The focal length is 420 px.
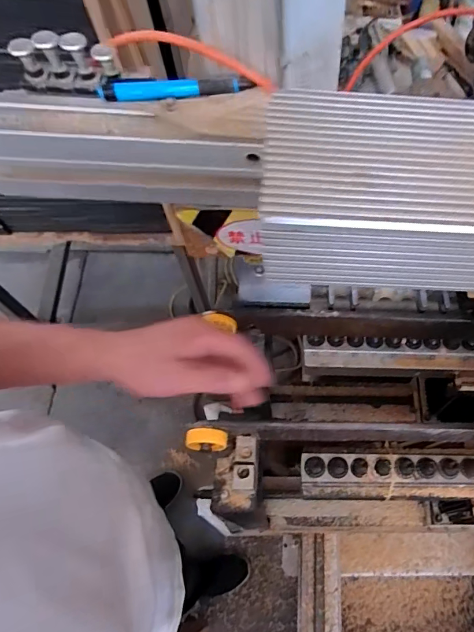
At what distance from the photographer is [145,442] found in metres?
1.591

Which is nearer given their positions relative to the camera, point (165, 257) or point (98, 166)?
point (98, 166)

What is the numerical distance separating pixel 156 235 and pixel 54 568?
90.5 cm

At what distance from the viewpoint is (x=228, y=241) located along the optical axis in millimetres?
485

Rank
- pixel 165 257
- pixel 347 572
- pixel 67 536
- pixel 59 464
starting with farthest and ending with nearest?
pixel 165 257 > pixel 347 572 > pixel 59 464 > pixel 67 536

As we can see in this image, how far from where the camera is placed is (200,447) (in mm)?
517

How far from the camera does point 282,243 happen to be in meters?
0.480

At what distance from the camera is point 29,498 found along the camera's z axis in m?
0.291

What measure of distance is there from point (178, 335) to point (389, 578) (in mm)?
1294

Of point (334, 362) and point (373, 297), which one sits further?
point (334, 362)

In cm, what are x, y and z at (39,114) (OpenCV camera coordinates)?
(-15.3, -15.8, 41.0)

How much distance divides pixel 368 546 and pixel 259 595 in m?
0.384

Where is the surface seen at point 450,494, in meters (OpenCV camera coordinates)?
(0.323, 0.275, 0.549)

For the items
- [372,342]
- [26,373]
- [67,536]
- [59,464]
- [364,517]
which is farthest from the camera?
[364,517]

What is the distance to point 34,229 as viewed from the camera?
1181mm

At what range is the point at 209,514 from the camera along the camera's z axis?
0.988 metres

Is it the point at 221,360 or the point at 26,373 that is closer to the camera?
the point at 221,360

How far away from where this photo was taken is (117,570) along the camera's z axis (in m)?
0.363

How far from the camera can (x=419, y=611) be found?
3.751 ft

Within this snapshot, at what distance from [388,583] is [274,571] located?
1.224 ft

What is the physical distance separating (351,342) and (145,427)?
3.827ft

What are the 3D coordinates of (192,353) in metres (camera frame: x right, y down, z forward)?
(-0.032, 0.038, 0.375)

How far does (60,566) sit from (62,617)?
34mm
